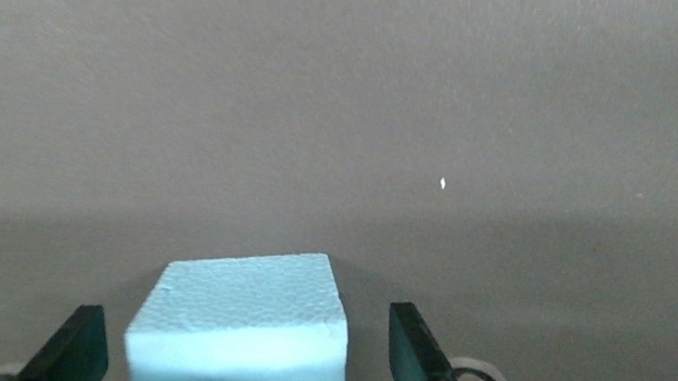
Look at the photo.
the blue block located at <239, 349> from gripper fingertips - 4.3 centimetres
